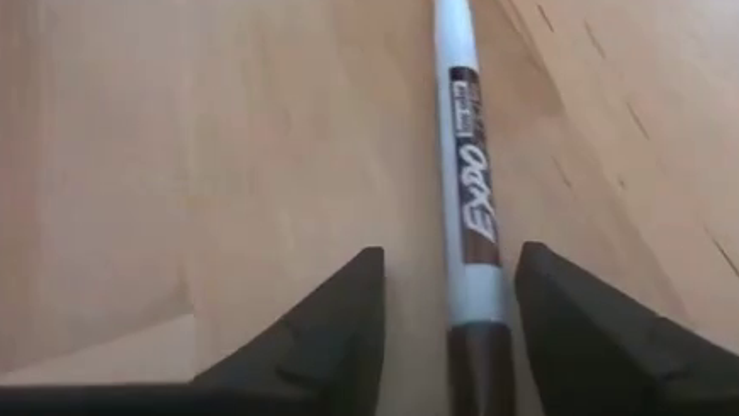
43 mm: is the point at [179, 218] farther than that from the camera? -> yes
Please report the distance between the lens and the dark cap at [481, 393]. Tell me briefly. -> 82 mm.
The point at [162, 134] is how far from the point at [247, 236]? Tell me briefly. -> Around 34 mm, point to point.
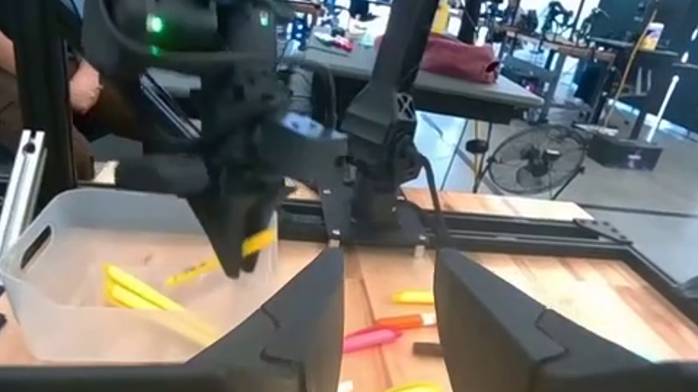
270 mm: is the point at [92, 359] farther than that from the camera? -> yes
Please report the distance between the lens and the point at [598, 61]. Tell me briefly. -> 4230 mm.
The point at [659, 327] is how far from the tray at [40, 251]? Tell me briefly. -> Around 630 mm, point to point.
